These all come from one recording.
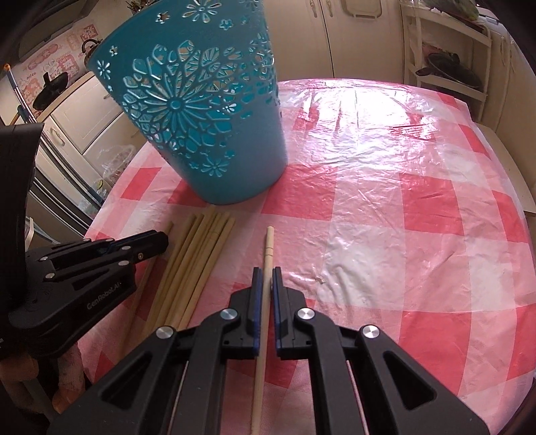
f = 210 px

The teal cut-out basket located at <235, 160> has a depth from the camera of 14 centimetres.
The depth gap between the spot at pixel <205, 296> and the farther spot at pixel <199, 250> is 2 centimetres.
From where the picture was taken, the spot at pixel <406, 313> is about 9 centimetres away.
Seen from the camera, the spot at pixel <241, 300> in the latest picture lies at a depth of 9 centimetres.
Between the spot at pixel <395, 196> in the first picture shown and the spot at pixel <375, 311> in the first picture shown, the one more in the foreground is the spot at pixel <375, 311> in the first picture shown.
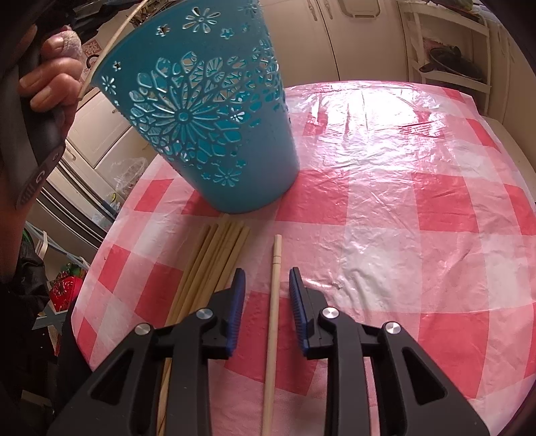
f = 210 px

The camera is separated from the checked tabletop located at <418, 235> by 11 centimetres.
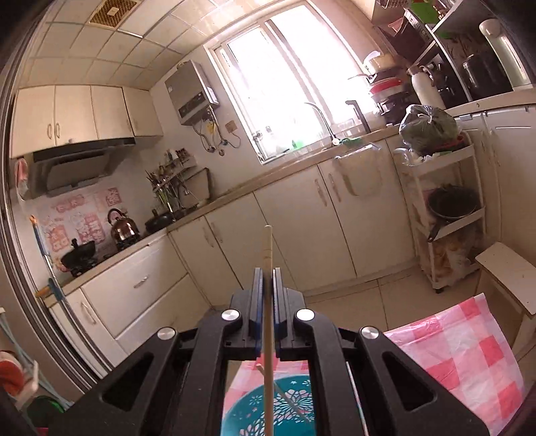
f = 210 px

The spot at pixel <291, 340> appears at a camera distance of 7 centimetres.
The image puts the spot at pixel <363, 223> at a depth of 96 centimetres.
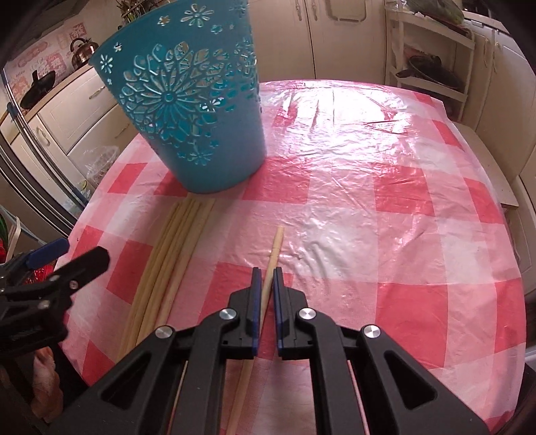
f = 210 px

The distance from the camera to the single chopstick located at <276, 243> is 14 centimetres.
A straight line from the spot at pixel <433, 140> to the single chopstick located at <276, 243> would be 22 centimetres long.
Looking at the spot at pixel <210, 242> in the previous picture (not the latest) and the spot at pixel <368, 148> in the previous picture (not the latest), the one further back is the spot at pixel <210, 242> in the previous picture (not the latest).
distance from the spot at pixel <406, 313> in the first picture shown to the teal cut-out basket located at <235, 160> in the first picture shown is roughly 15 centimetres
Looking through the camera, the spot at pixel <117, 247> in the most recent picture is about 17 centimetres away.
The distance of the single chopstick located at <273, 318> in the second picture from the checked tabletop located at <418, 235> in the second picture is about 11 centimetres.
